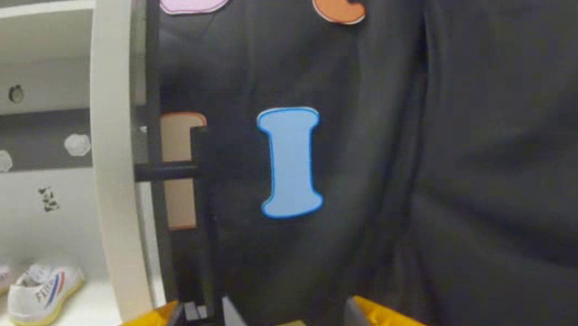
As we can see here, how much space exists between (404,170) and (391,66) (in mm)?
321

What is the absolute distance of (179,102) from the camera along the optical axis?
0.800 m

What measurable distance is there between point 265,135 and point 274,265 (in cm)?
38.5

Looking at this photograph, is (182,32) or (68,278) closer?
(68,278)

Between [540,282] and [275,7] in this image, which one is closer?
[540,282]

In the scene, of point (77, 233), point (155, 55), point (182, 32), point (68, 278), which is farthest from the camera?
point (182, 32)

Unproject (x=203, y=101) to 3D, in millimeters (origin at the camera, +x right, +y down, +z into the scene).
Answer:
(-205, -168, 820)

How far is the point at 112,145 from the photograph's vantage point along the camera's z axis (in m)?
0.112

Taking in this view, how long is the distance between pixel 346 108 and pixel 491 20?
1.578 feet

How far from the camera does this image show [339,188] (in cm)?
91.2

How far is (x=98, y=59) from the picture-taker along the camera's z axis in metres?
0.106

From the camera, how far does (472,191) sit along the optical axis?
0.767m

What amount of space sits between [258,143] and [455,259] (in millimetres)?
600

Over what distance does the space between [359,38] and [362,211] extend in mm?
528

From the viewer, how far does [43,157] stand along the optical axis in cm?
52.8

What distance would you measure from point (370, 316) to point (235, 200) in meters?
0.754

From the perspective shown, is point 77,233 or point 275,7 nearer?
point 77,233

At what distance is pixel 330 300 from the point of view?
0.950 meters

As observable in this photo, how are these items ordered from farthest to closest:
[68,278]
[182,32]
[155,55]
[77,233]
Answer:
[182,32] > [77,233] > [68,278] > [155,55]

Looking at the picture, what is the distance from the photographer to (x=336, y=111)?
2.953 ft

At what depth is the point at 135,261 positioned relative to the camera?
0.118 metres

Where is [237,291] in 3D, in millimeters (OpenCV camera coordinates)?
(-132, 388, 874)

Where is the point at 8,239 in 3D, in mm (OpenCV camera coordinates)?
(-526, 168, 497)
